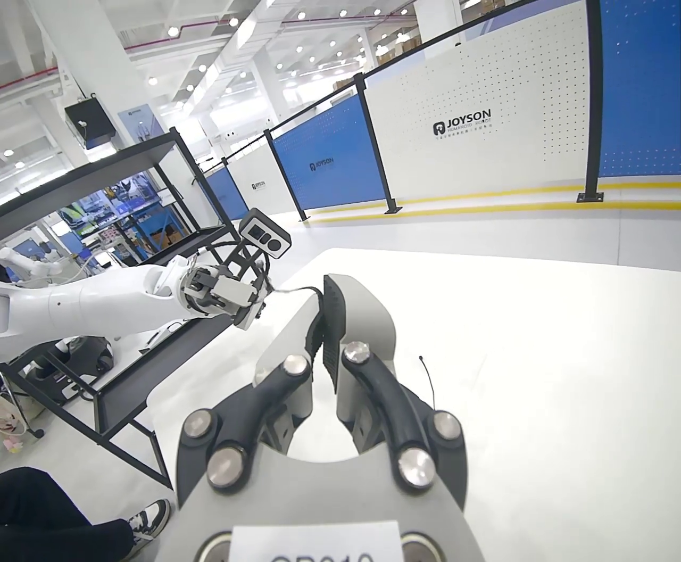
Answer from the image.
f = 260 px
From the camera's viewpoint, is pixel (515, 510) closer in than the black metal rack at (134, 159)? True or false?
true
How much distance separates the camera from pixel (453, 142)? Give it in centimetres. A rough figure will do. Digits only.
159
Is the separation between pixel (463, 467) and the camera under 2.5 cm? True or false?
false
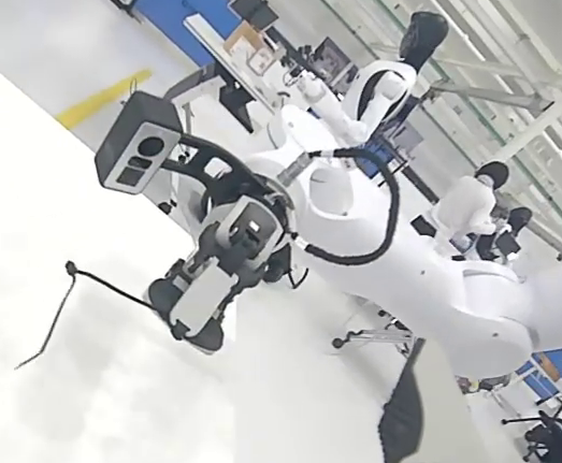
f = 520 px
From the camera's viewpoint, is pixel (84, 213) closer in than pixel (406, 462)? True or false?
false
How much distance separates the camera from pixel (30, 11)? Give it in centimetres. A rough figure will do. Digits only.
364
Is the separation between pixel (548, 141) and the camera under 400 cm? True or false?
false
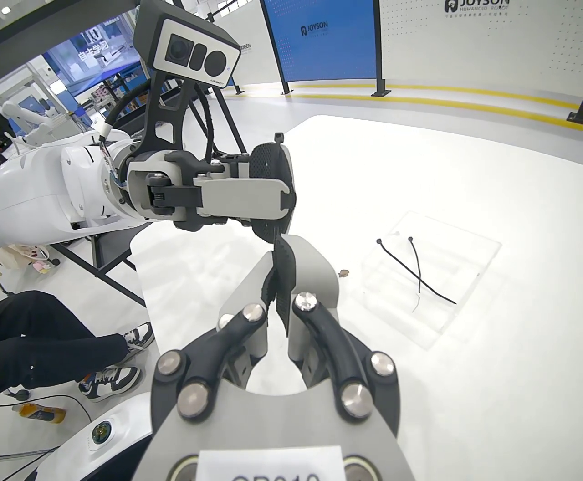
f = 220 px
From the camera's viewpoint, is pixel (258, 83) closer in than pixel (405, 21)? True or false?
false
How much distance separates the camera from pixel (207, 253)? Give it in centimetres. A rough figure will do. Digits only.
37
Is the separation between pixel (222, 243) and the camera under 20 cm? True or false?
false
